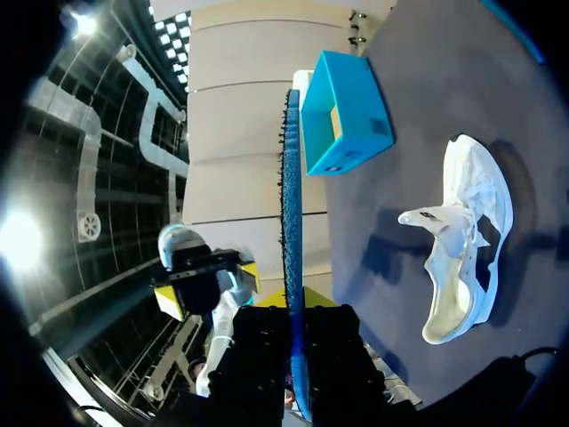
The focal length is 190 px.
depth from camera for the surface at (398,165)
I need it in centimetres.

38.1 centimetres

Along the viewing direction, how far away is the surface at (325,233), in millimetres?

1809 millimetres

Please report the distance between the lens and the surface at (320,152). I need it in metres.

0.721 metres

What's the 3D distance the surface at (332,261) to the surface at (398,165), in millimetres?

650 millimetres

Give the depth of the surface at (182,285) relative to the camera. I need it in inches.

8.6 inches

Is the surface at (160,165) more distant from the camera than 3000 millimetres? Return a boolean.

true

